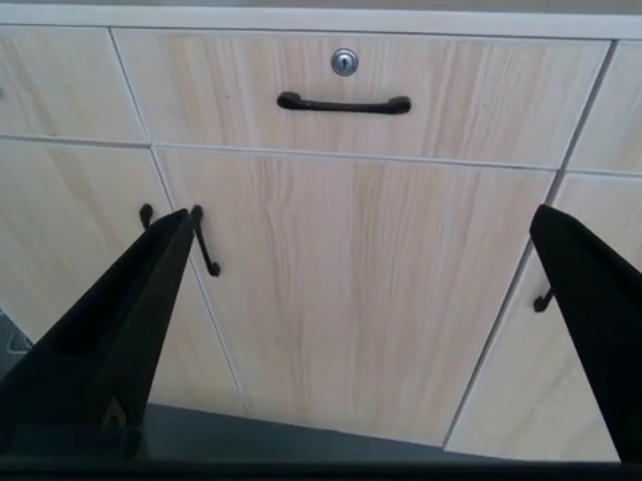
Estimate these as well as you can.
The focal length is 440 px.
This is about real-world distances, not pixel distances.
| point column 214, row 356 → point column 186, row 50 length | 57.0 centimeters |
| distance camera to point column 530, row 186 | 41.2 centimeters |
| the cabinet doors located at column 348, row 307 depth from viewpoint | 60.1 centimeters |
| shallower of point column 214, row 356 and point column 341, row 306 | Point column 341, row 306 |
